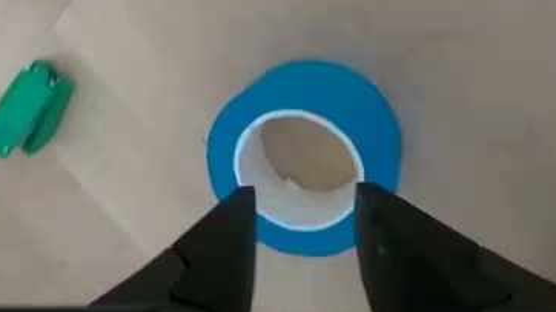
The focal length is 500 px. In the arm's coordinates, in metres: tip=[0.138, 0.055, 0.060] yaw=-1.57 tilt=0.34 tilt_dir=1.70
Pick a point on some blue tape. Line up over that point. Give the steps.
Blue tape: at (317, 89)
Where the gripper would land: (341, 124)
Offset right in the picture ≈ -0.009 m
Offset up in the picture ≈ 0.007 m
Picture right, in the arm's axes = (cos(yaw), sin(yaw)) = (cos(-1.57), sin(-1.57)) = (0.001, -1.000)
Picture up, in the arm's axes = (-sin(yaw), cos(yaw)) = (1.000, 0.001)
Move = offset right × picture right + offset up × picture up = -0.009 × (0.001, -1.000) + 0.007 × (1.000, 0.001) = (0.007, 0.009) m
Goal = tip + move = (0.138, 0.055) + (0.007, 0.009) = (0.145, 0.064) m
Distance to move = √(0.007² + 0.009²) = 0.011 m
Lined up before the move (within 0.02 m)? 0.011 < 0.02, so yes
